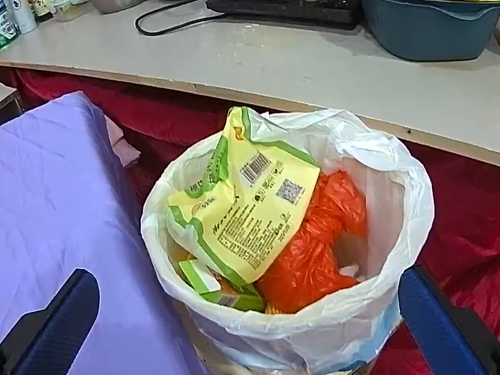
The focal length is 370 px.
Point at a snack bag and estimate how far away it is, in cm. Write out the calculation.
Position in the image: (239, 216)
Edges: (205, 170), (295, 233)
Size in the image = sqrt((295 - 205)^2 + (233 - 170)^2) = 110 px
Physical size: about 10.3 cm
Depth = focal length * physical size / size in the image = 370 * 10.3 / 110 = 34.6 cm
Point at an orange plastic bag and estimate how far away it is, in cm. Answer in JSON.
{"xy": [302, 274], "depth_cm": 34.6}
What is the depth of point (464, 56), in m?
0.44
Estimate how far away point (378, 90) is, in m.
0.42
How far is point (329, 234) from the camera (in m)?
0.37
